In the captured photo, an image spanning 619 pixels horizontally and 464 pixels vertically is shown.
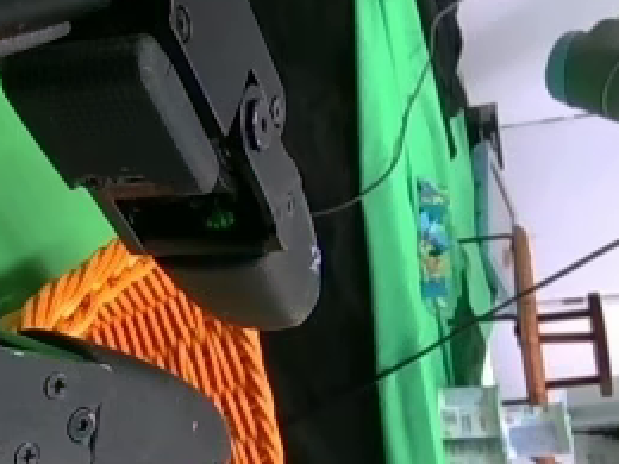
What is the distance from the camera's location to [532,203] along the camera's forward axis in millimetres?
2120

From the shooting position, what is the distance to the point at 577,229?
6.935ft

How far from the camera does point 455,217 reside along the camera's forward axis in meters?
1.20

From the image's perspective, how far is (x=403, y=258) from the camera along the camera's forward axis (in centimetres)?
87.7

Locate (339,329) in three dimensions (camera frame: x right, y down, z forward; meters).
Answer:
(0.026, 0.092, 0.897)

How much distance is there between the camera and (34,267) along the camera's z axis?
1.299 ft

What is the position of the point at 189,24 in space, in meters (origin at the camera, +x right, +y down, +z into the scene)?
(-0.016, -0.028, 0.124)

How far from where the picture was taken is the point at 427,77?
3.374 ft

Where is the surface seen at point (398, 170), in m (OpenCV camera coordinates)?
(0.078, -0.056, 0.881)

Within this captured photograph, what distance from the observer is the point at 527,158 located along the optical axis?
2.08 metres

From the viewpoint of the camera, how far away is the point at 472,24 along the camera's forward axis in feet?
6.36

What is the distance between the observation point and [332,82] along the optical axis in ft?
2.68
